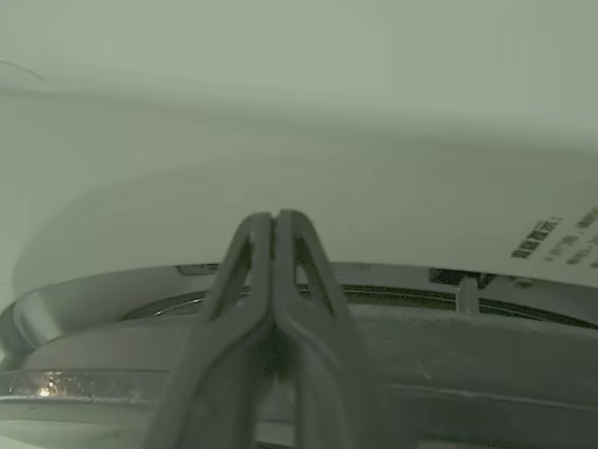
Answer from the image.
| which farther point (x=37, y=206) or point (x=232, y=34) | point (x=37, y=206) |
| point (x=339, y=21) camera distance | 13 cm |
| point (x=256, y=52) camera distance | 13 cm |
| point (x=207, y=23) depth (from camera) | 13 cm |
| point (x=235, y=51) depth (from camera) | 13 cm |
